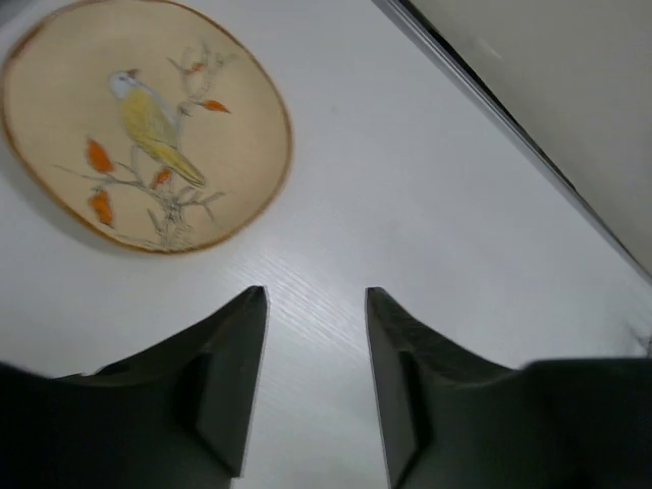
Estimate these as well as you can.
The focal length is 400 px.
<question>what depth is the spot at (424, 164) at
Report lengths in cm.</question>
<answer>45.3cm</answer>
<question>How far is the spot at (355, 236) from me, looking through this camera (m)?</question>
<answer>0.391m</answer>
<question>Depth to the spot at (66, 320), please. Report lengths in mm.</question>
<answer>269mm</answer>
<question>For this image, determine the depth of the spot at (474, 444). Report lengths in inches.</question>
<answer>2.0in</answer>
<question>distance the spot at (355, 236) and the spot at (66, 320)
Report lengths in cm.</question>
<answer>24.6cm</answer>
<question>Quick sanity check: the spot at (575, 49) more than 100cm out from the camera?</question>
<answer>No</answer>
